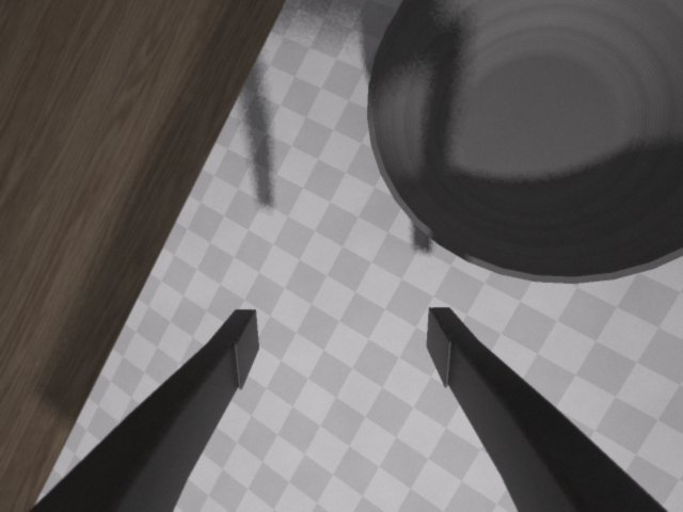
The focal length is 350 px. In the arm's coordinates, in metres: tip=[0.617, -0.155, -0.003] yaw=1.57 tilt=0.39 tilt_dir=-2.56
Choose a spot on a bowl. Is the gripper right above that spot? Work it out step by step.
Bowl: pixel (536, 132)
Spot straight below the gripper: (359, 316)
Offset right in the picture ≈ 0.100 m
Offset up in the picture ≈ 0.100 m
Picture right, in the arm's axes = (cos(yaw), sin(yaw)) = (cos(1.57), sin(1.57)) = (0.001, 1.000)
Picture up, in the arm's axes = (-sin(yaw), cos(yaw)) = (-1.000, 0.001)
Move = offset right · picture right + offset up · picture up = 0.100 · (0.001, 1.000) + 0.100 · (-1.000, 0.001) = (-0.100, 0.100) m
Target = tip + move = (0.617, -0.155) + (-0.100, 0.100) = (0.517, -0.055) m
Length of the move = √((-0.100)² + 0.100²) = 0.141 m
Lined up (within 0.02 m)? 0.141 ≥ 0.02, so no
